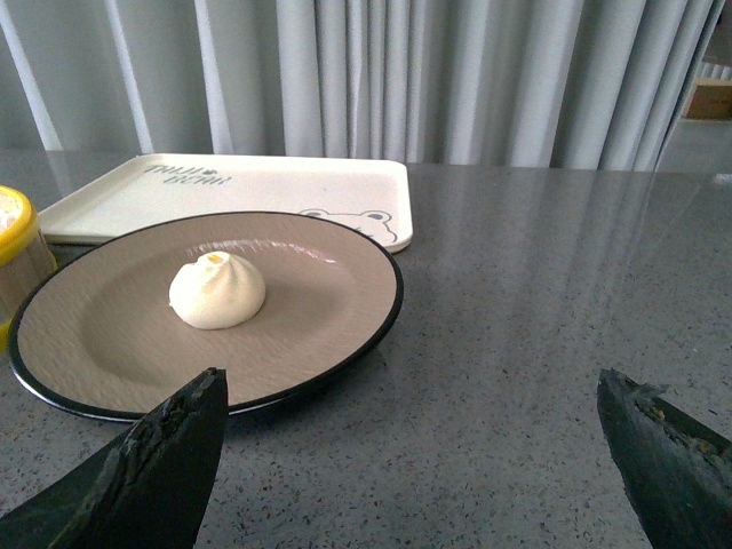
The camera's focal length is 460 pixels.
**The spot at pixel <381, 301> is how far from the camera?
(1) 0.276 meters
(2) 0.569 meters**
(1) 0.276 meters

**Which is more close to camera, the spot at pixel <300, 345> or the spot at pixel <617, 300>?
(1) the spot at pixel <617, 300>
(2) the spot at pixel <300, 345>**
(2) the spot at pixel <300, 345>

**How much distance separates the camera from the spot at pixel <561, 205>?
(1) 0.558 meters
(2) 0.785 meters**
(1) 0.558 meters

